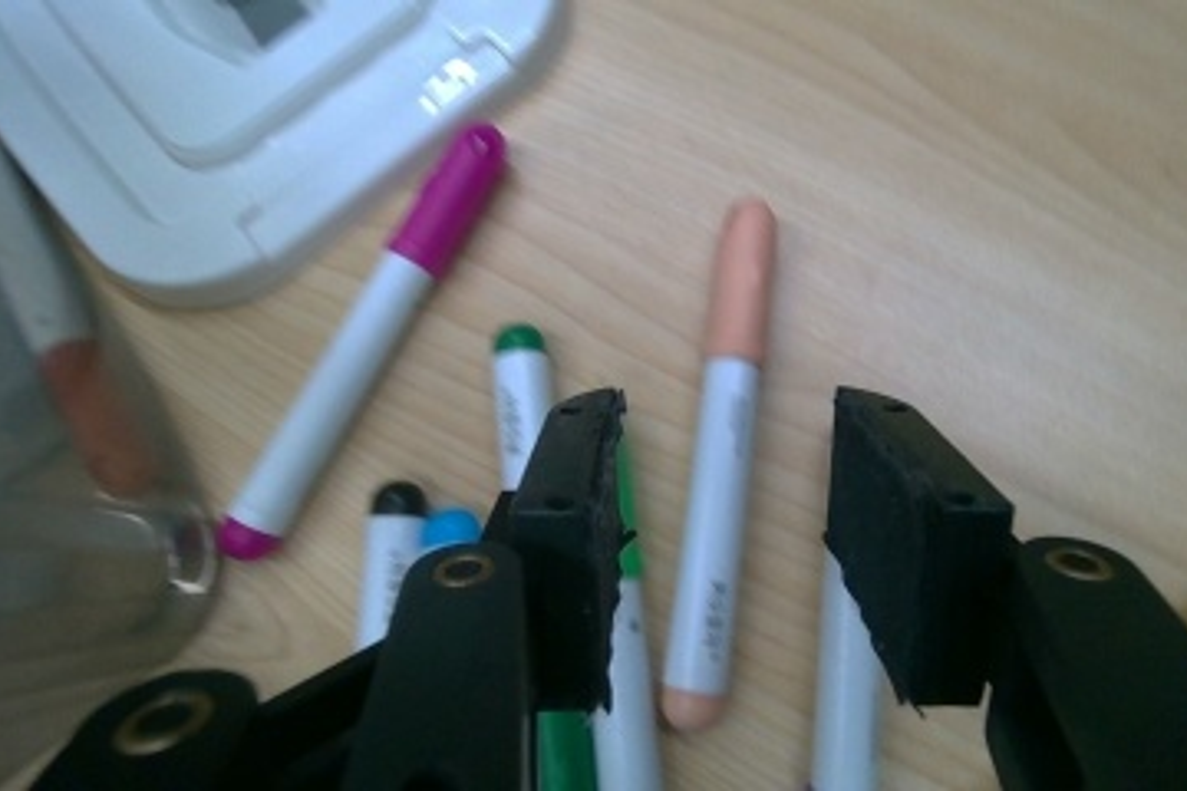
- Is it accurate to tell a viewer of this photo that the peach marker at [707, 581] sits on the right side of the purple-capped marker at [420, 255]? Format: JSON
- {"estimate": "yes"}
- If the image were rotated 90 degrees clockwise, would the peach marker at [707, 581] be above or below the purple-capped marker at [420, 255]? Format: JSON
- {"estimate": "below"}
